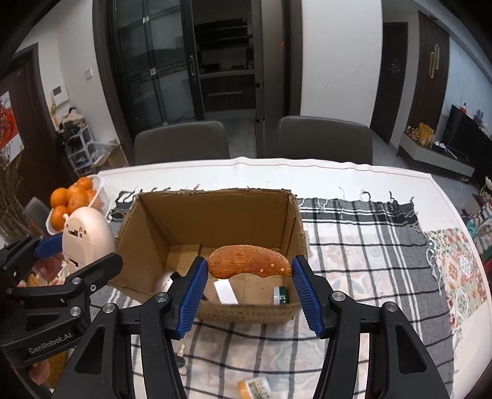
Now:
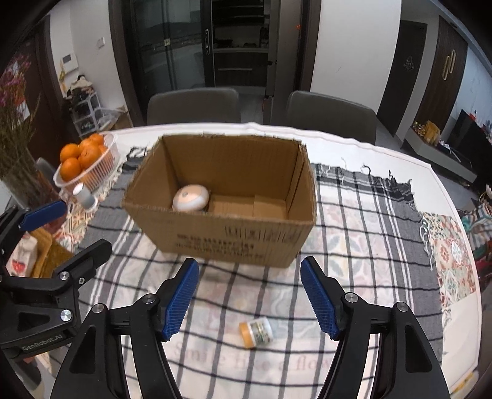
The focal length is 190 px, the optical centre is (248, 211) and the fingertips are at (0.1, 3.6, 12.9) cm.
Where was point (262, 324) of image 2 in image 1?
[261, 384]
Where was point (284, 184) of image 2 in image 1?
[277, 233]
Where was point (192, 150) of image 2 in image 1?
[173, 206]
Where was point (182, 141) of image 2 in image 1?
[160, 199]
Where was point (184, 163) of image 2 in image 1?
[168, 220]
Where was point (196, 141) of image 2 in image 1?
[174, 198]
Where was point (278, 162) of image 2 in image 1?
[267, 213]
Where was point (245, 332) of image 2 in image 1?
[243, 390]
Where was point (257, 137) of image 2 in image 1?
[240, 190]
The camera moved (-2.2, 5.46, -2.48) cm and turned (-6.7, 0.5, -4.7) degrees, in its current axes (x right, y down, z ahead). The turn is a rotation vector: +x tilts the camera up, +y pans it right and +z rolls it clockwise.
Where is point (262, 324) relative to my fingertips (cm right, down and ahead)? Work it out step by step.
Same point in image 1: (261, 384)
Lens distortion: too large to triangulate
Depth by eye ≈ 22.0 cm
Right of the camera ≈ 1.8 cm
Down from the camera ≈ 15.1 cm
Offset = (right, down, depth) − fingertips = (1.8, 15.1, 22.0) − (0.1, 3.6, 12.9) = (1.7, 11.5, 9.1) cm
Between the fingers? no
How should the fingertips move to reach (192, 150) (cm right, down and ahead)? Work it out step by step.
Same point in image 1: (173, 206)
Lens distortion: too large to triangulate
Depth by eye ≈ 29.7 cm
Right of the camera ≈ -9.5 cm
Down from the camera ≈ -10.3 cm
Offset = (right, down, depth) − fingertips = (-9.5, -10.3, 29.7) − (0.1, 3.6, 12.9) = (-9.6, -13.9, 16.8) cm
Between the fingers? no
